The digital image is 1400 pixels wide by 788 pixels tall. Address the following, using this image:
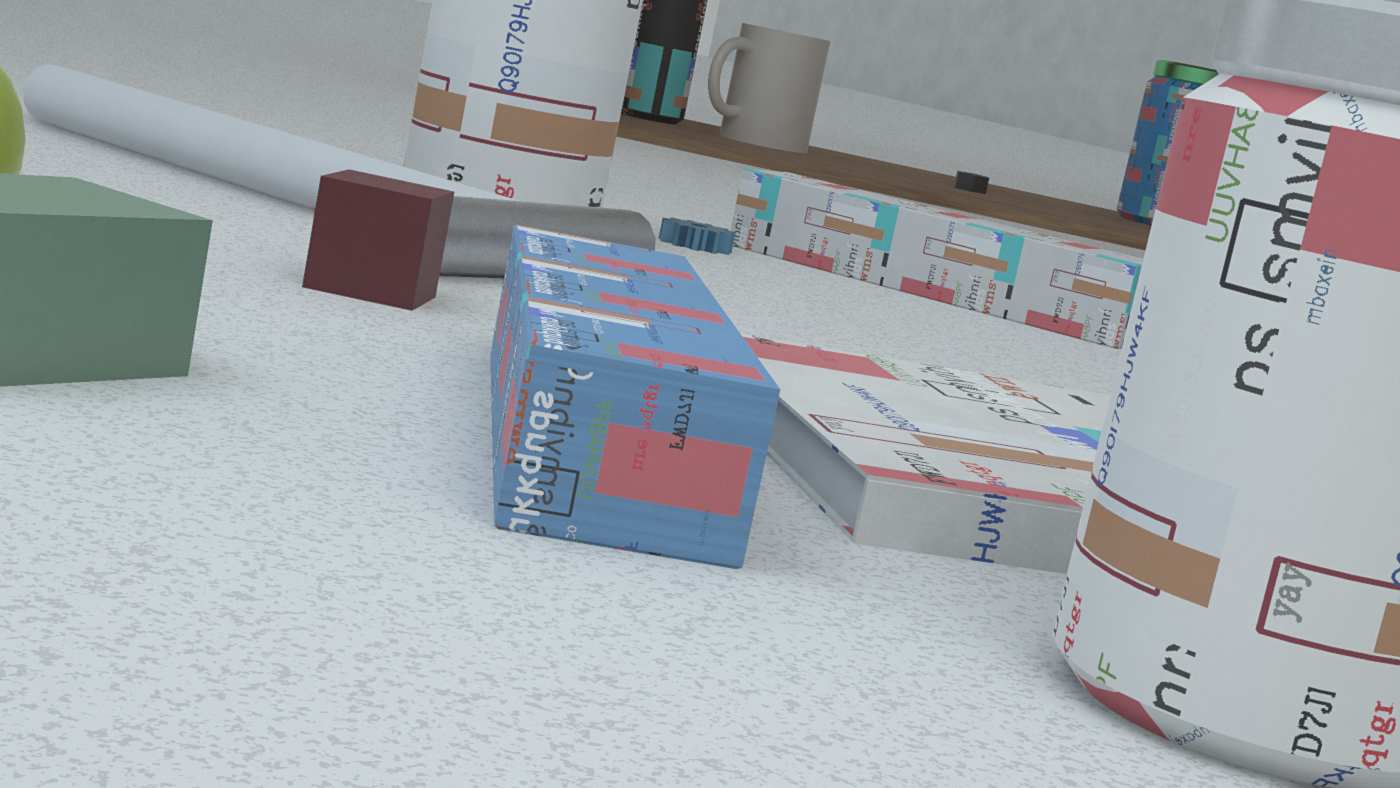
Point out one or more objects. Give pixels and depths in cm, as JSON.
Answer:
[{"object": "hammer", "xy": [302, 166], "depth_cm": 76.1}, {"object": "gear", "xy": [696, 236], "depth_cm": 90.3}]

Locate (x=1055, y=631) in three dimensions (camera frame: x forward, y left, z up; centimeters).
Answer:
(36.0, -6.3, -4.2)

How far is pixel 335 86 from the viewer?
1479 millimetres

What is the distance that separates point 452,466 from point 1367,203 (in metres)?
0.195

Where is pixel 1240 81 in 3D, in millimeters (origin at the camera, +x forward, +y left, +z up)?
(331, -88, 51)

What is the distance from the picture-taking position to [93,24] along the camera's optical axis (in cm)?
161.7

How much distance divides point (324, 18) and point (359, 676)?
2572 mm

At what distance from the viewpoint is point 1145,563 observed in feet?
1.093

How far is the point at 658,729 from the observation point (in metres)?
0.292

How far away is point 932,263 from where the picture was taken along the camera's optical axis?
2.955 ft

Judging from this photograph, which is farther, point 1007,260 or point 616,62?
point 1007,260

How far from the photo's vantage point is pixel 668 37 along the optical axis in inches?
67.08

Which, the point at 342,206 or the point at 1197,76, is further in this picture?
the point at 1197,76

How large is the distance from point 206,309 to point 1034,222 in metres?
1.061

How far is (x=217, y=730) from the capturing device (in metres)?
0.259

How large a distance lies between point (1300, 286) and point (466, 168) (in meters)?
0.517

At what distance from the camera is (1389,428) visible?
0.312 m
